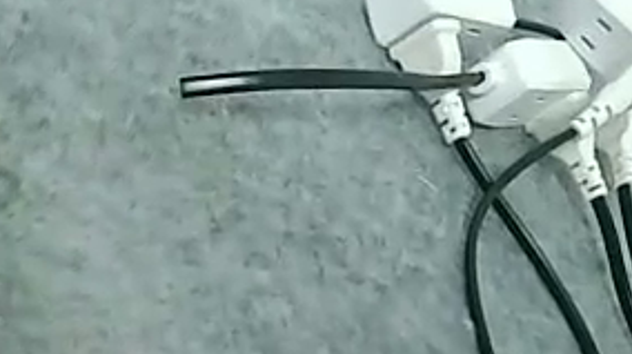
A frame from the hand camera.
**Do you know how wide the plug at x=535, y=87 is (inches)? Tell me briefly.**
Close to 1.3 inches.

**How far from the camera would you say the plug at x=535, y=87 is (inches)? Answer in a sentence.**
The plug at x=535, y=87 sits about 13.8 inches away.

